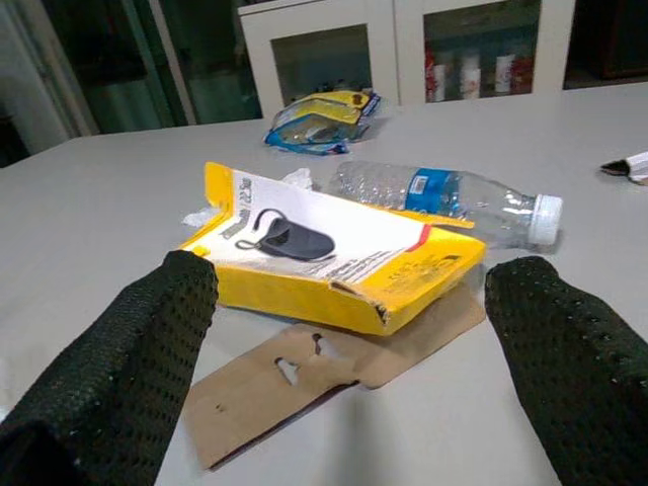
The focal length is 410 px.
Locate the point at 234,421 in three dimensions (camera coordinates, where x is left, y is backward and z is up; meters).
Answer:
(0.039, -0.182, -0.083)

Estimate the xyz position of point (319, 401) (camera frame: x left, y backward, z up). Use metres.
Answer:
(0.001, -0.187, -0.075)

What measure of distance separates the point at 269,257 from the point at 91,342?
206 millimetres

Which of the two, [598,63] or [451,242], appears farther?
[598,63]

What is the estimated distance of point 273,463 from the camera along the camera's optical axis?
0.164 meters

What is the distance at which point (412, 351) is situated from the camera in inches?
7.87

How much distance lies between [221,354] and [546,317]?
0.603ft

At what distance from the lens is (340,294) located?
180 millimetres

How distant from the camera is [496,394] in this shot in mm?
173

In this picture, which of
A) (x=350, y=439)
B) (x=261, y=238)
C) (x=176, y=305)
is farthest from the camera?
(x=261, y=238)

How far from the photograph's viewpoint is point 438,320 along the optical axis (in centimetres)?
21.4

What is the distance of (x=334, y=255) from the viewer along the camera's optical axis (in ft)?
0.841

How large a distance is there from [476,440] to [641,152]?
1.091ft

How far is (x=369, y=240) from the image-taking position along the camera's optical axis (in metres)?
0.257

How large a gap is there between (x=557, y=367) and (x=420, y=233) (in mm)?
180

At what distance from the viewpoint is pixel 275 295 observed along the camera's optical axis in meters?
0.215

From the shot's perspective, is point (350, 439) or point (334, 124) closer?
point (350, 439)

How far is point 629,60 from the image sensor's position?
0.856m

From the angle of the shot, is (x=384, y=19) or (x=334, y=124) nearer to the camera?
(x=334, y=124)

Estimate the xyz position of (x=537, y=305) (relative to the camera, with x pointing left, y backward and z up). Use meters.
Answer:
(-0.042, -0.078, -0.013)

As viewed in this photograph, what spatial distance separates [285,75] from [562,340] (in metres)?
1.049

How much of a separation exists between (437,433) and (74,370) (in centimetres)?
14.6

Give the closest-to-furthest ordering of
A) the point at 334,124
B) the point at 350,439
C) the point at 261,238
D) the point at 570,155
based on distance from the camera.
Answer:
the point at 350,439
the point at 261,238
the point at 570,155
the point at 334,124
